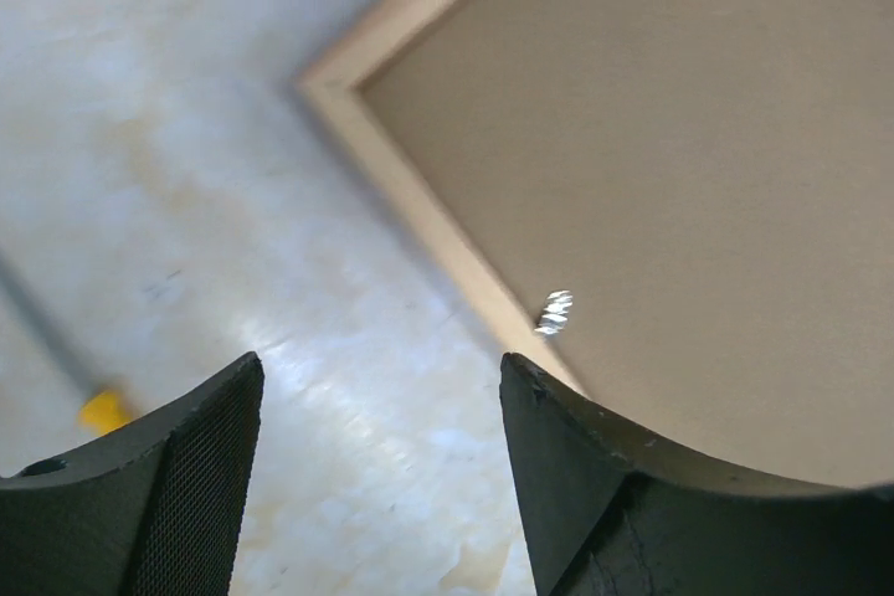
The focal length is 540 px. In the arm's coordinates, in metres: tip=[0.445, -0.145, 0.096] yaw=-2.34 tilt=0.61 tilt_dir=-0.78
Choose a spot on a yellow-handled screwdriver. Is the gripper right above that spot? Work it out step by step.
Yellow-handled screwdriver: at (104, 415)
Spot straight below the gripper: (382, 296)
Gap right in the image: about -0.117 m
Gap up in the image: about -0.049 m
Image right, in the arm's axes = (cos(yaw), sin(yaw)) = (cos(-2.34), sin(-2.34)) = (-0.696, -0.718)
Image up, in the arm's axes = (-sin(yaw), cos(yaw)) = (0.718, -0.696)
Move = gap right * image right + gap up * image up = -0.117 * (-0.696, -0.718) + (-0.049) * (0.718, -0.696) = (0.046, 0.118) m
Goal = tip + move = (0.445, -0.145) + (0.046, 0.118) = (0.491, -0.027) m
Length of the move = sqrt(0.046^2 + 0.118^2) = 0.127 m
Lined up (within 0.02 m)? 0.127 >= 0.02, so no
